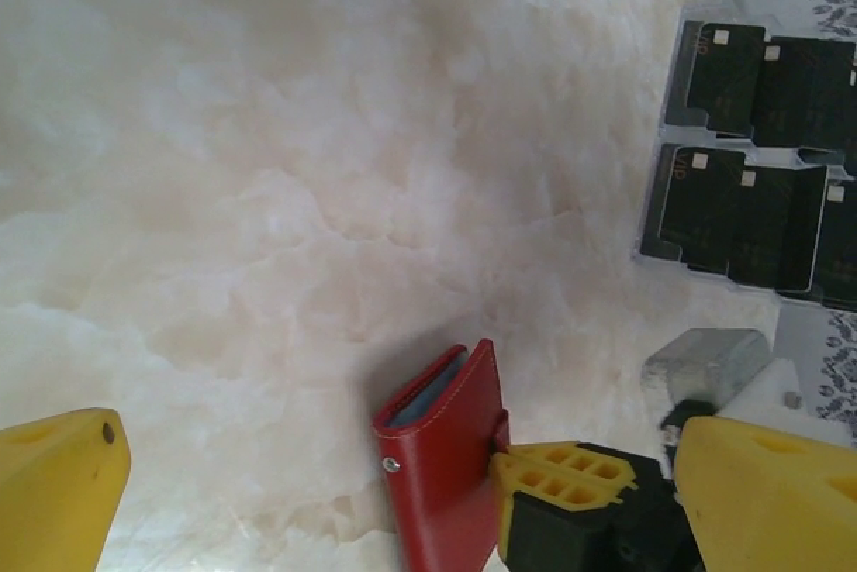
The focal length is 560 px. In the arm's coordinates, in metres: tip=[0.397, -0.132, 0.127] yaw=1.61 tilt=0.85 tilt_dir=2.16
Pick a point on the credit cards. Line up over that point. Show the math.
Credit cards: pixel (762, 227)
Where the gripper would land: (154, 332)
Error right in the image ≈ 0.367 m
Error up in the image ≈ 0.030 m
Image right, in the arm's axes = (cos(yaw), sin(yaw)) = (cos(1.61), sin(1.61)) = (-0.039, 0.999)
Image up, in the arm's axes = (-sin(yaw), cos(yaw)) = (-0.999, -0.039)
Move = error right * image right + error up * image up = 0.367 * (-0.039, 0.999) + 0.030 * (-0.999, -0.039) = (-0.044, 0.365) m
Goal = tip + move = (0.397, -0.132) + (-0.044, 0.365) = (0.353, 0.233) m
Distance to move = sqrt((-0.044)^2 + 0.365^2) = 0.368 m
Lined up before the move (within 0.02 m)? 0.368 >= 0.02, so no
